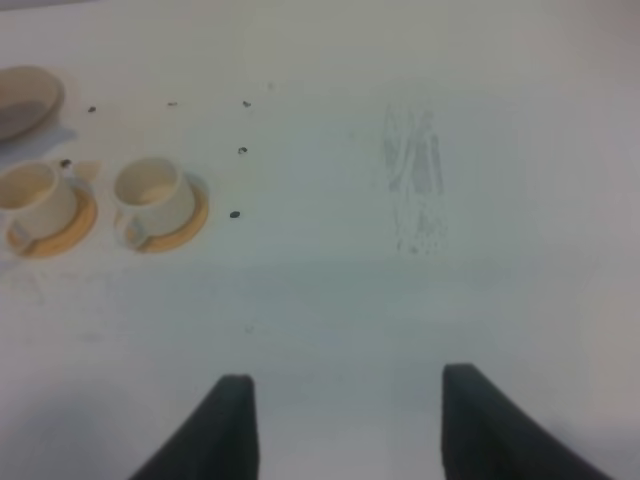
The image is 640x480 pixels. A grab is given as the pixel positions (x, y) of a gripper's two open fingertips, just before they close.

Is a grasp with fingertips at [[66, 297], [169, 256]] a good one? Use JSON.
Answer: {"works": false, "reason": "misses"}

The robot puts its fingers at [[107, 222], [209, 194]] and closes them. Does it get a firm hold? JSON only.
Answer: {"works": true}

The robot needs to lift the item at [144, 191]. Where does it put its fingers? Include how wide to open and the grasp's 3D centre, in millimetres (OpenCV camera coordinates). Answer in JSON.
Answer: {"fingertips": [[107, 229], [204, 186]], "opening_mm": 80, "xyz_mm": [-125, -29, 470]}

